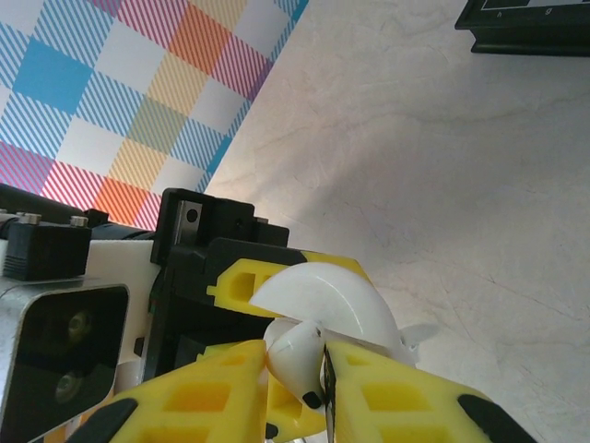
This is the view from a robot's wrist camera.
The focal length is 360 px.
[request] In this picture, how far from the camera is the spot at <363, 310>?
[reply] 9.2 centimeters
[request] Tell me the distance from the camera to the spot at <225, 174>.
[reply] 68.4 centimeters
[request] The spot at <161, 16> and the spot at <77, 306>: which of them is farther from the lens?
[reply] the spot at <161, 16>
